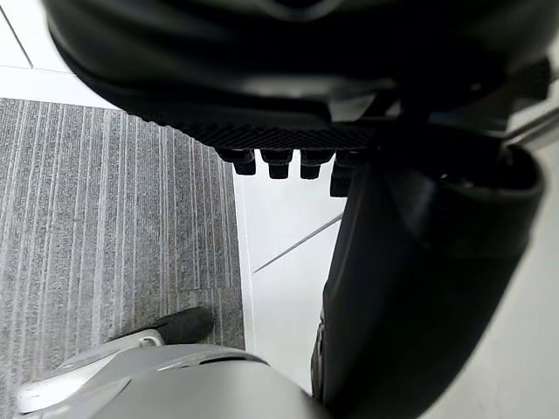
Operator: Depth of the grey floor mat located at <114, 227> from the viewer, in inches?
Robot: approx. 21 in
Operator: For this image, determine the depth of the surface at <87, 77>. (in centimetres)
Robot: approx. 5 cm
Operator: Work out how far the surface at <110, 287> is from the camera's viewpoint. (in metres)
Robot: approx. 0.50 m
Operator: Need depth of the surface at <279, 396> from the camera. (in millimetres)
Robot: approx. 66 mm
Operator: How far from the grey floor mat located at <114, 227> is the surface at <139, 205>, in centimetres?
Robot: approx. 6 cm
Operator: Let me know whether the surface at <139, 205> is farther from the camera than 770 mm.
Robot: no
